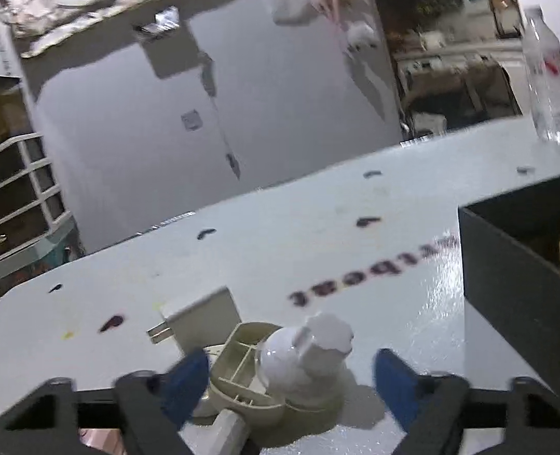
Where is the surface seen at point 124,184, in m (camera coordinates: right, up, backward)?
(-0.487, 0.141, -1.149)

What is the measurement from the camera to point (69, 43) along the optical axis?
3.168ft

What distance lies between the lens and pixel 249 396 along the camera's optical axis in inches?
7.58

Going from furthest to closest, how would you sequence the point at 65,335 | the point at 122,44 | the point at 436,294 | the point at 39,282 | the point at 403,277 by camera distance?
1. the point at 122,44
2. the point at 39,282
3. the point at 65,335
4. the point at 403,277
5. the point at 436,294

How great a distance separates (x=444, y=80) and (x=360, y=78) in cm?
27.8

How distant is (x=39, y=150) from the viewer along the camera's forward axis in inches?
39.75

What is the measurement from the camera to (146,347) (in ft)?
1.010

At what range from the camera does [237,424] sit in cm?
18.1

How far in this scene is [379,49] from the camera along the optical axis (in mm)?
1151

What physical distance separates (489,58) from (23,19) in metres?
2.318

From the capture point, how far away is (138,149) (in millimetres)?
1127

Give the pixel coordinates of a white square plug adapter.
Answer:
[204, 315]

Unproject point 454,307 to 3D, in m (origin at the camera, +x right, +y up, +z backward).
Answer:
(0.120, -0.053, -0.244)

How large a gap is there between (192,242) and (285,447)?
36.2 centimetres

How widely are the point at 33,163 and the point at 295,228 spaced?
870mm

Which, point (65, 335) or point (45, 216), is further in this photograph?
point (45, 216)

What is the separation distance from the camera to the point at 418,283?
283 millimetres
